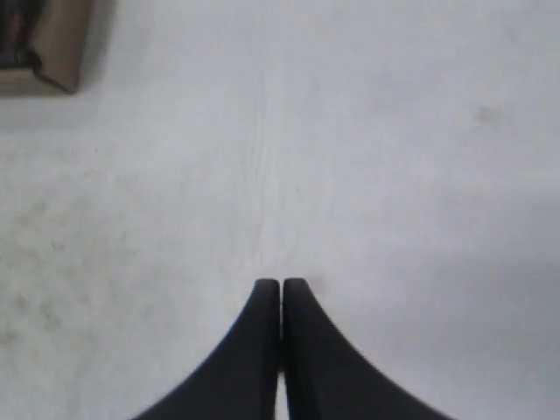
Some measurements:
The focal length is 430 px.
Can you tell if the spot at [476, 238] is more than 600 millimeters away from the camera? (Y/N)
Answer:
N
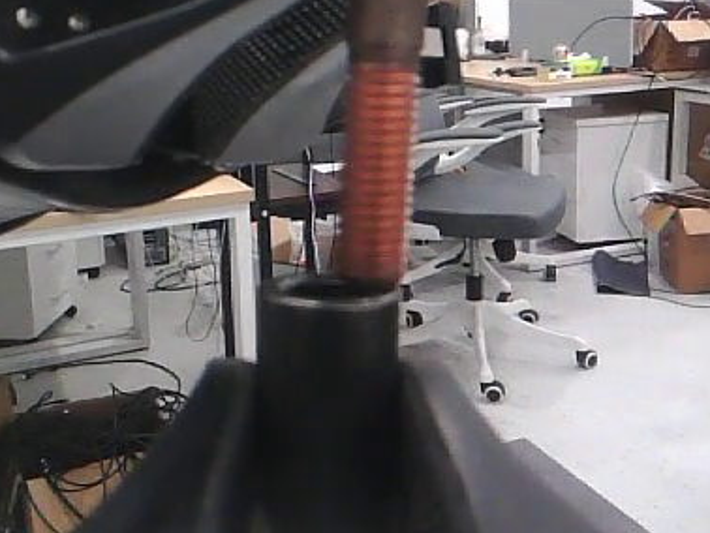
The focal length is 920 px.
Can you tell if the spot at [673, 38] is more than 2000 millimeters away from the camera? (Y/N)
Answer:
Y
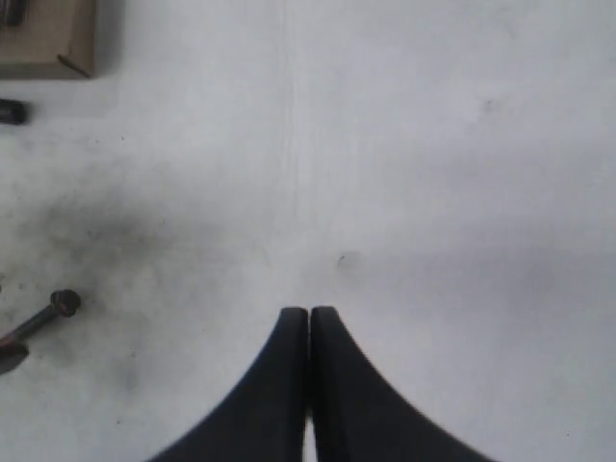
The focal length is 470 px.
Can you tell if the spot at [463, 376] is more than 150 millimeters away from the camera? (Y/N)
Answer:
Y
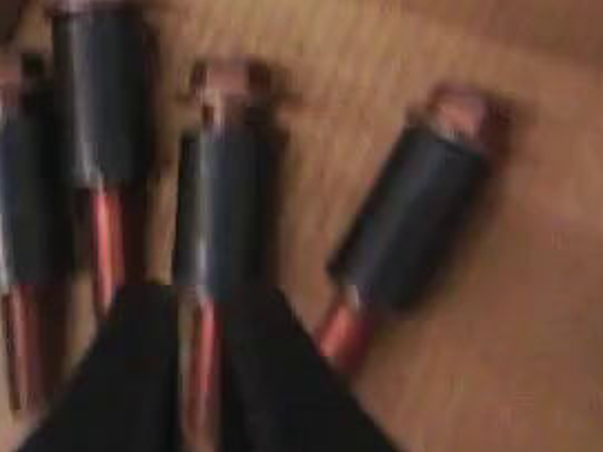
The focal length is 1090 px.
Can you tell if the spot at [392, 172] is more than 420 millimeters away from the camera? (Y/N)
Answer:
N
